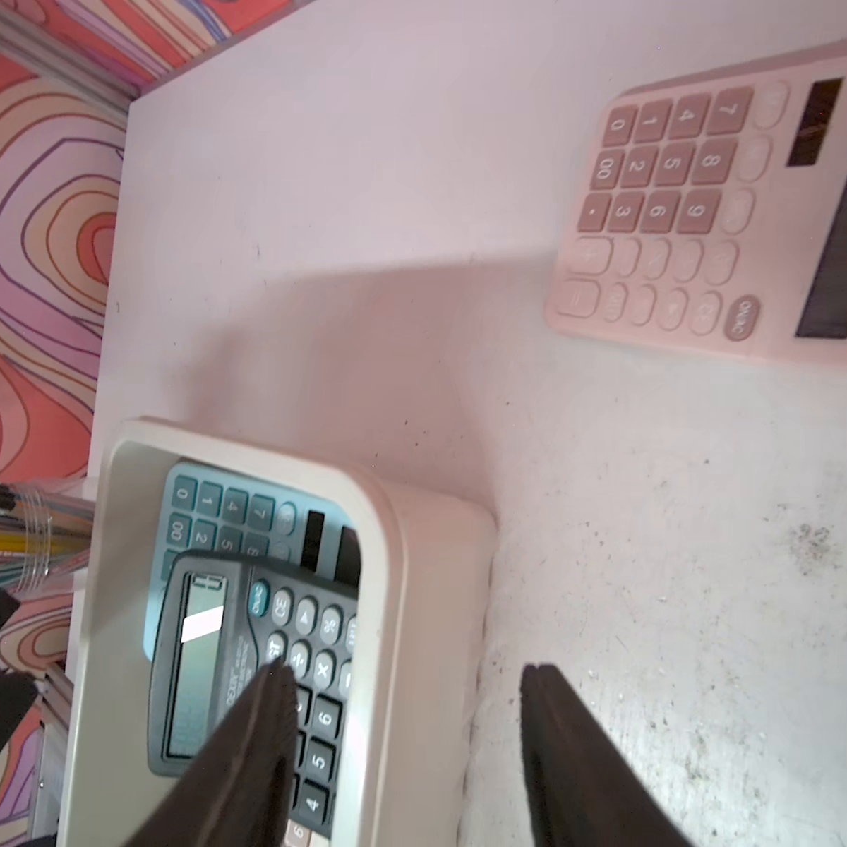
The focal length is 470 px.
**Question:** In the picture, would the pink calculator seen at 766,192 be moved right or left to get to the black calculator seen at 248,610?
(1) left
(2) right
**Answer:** 1

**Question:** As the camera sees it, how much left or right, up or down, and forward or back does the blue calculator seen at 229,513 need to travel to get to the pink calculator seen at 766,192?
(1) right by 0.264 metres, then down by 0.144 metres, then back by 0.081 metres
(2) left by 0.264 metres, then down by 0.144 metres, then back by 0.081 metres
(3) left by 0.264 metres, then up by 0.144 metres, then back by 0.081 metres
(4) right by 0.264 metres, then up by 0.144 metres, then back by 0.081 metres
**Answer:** 4

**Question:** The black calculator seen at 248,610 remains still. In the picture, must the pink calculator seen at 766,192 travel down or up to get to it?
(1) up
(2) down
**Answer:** 2

